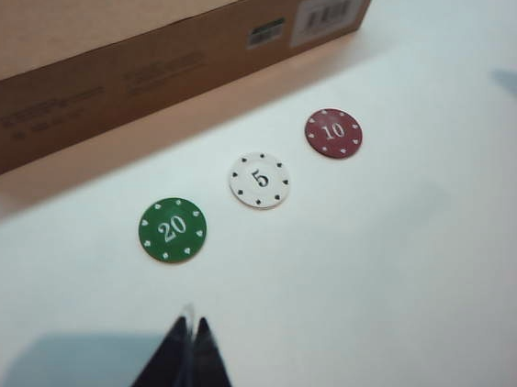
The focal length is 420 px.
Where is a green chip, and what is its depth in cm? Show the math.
Location: (173, 226)
Edges: (139, 230), (206, 230)
Apparent size = 206 − 139 = 67 px
Physical size ≈ 3.8 cm
Depth = focal length × physical size / apparent size = 420 × 3.8 / 67 = 23.8 cm
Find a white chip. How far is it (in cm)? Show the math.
Location: (258, 176)
Edges: (230, 180), (288, 180)
Apparent size = 288 − 230 = 58 px
Physical size ≈ 3.7 cm
Depth = focal length × physical size / apparent size = 420 × 3.7 / 58 = 26.8 cm
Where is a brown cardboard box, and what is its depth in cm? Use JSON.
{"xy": [49, 61], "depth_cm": 20.4}
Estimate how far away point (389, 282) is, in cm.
23.7
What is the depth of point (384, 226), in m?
0.253
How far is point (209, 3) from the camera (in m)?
0.235
